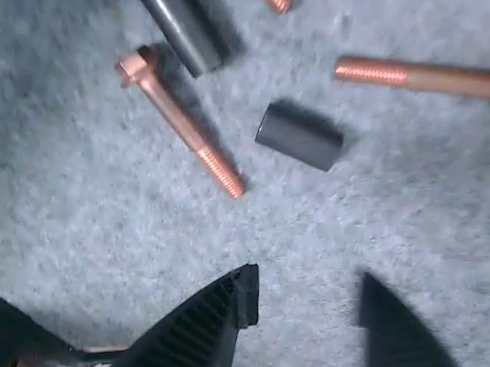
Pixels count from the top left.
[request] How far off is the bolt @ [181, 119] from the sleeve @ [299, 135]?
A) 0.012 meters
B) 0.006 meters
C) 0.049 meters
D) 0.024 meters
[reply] C
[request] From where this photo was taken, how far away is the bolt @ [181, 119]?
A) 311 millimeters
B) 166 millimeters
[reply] B
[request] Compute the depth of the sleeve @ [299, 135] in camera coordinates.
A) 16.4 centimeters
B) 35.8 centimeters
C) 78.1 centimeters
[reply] A
